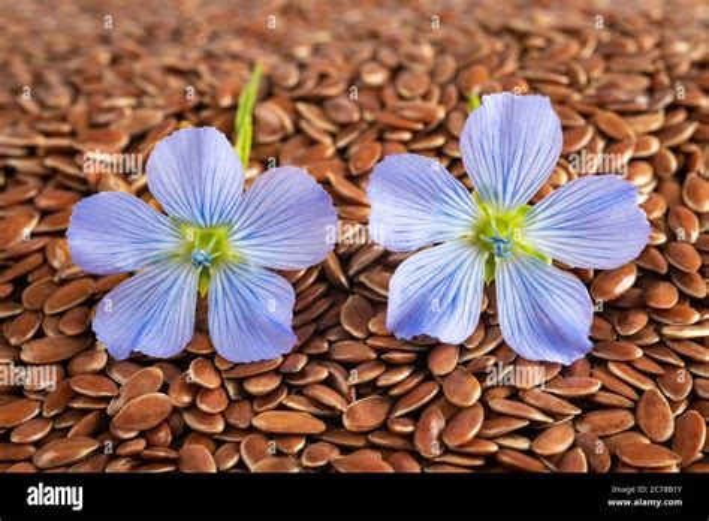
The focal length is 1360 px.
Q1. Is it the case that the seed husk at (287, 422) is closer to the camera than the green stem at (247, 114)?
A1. yes

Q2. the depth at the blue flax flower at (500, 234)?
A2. ~94mm

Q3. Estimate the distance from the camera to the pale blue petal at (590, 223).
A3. ~94mm

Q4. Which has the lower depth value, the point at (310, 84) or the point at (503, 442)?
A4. the point at (503, 442)

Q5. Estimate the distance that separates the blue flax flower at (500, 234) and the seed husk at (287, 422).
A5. ~20mm

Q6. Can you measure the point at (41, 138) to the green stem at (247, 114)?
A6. ~18mm

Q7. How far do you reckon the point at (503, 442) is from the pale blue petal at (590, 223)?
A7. ~16mm

